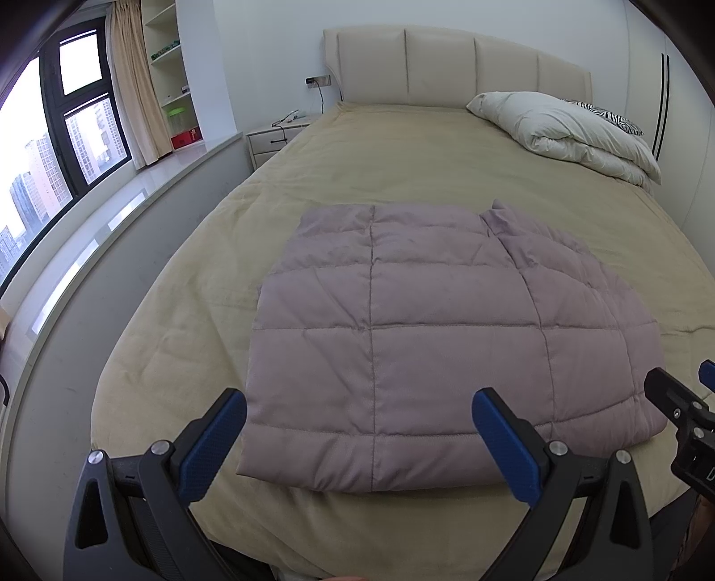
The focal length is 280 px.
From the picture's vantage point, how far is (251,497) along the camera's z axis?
180mm

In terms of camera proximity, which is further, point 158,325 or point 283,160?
point 283,160

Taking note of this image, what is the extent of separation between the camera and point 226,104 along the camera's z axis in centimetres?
135.8

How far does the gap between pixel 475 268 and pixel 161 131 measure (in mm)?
2533

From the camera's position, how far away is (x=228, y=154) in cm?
146.6

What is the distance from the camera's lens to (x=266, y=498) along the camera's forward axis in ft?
0.594

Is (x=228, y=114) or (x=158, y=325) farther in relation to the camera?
(x=228, y=114)

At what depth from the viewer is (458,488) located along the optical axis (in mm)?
179

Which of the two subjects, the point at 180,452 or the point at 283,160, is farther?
the point at 283,160

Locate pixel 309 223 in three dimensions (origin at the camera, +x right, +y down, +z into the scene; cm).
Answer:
(-6.3, -10.9, 34.0)

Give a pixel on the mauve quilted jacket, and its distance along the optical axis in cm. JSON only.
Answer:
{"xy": [438, 322], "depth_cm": 20.4}

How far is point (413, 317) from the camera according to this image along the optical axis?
20.9 centimetres

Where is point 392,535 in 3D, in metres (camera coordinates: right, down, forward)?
(0.027, 0.176, 0.157)

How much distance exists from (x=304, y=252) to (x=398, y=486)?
23.4 cm

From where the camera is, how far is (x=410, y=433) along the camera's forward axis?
16.9cm

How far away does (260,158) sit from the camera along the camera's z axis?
1673 millimetres

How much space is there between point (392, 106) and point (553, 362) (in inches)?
68.94

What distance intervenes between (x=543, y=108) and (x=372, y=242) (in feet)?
3.573

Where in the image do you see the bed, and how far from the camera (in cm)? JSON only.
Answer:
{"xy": [402, 148], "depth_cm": 73.0}
